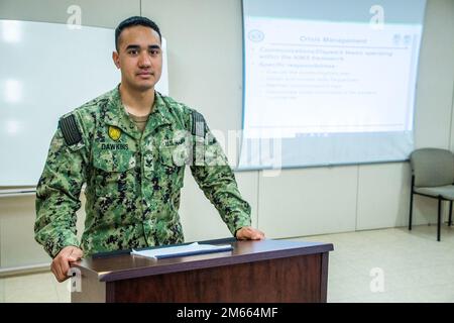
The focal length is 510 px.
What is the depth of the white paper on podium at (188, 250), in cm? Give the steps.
Endpoints: (134, 255), (231, 244)
Real size ≈ 25.8 cm
Size in the image = √((231 − 134)² + (255 − 244)²) = 98 px
Depth = focal length × real size / size in the image = 510 × 25.8 / 98 = 134.3 cm
